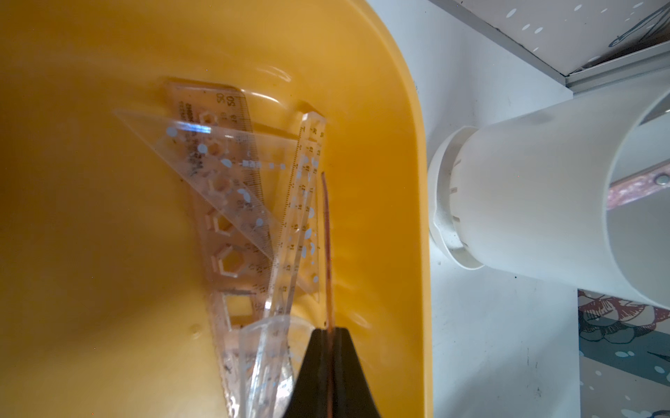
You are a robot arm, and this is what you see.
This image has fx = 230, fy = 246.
How far does the camera sit from the shallow yellow-orange plastic storage box near 399,108 (inches)? Don't use digits.
four inches
which is deeper point 466,220 or point 54,401
point 466,220
Report the depth value at point 467,91. (in inches) Don't use digits.
nine inches
Work out how far point 609,31 is from the camera's viewpoint. (in inches) Don't use digits.
fourteen inches
What's the range from the camera to point 53,100 (inches)? Don't use digits.
three inches
Give the depth of point 320,323 relative to the camera. (in inches) Don't use digits.
five inches
